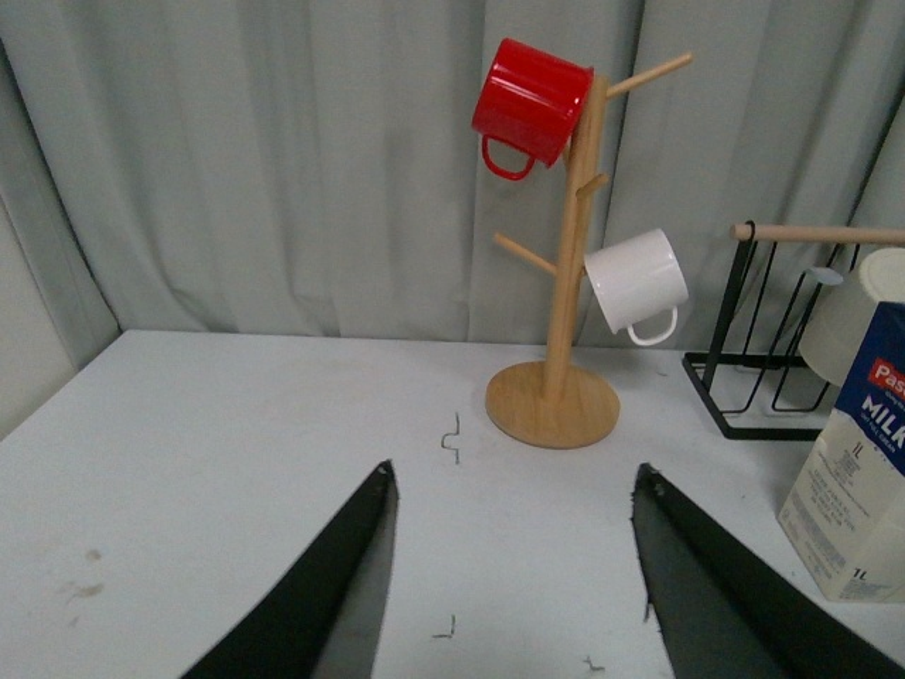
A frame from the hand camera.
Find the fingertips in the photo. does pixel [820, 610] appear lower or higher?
Pixel [820, 610] is lower in the photo.
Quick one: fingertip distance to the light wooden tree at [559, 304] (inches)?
Estimated at 15.1 in.
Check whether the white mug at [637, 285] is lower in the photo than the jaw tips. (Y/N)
N.
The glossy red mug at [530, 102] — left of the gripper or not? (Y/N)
N
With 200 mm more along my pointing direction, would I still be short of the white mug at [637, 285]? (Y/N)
Y
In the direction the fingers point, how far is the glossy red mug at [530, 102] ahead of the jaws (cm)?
About 32.4 cm along the axis.
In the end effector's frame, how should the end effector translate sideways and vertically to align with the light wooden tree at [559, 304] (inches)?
It's 3.2 in right and 5.4 in down.
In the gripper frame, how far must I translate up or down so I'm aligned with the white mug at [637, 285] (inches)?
It's 4.3 in down in the gripper's frame.
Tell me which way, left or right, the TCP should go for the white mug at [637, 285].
For the white mug at [637, 285], it's right.
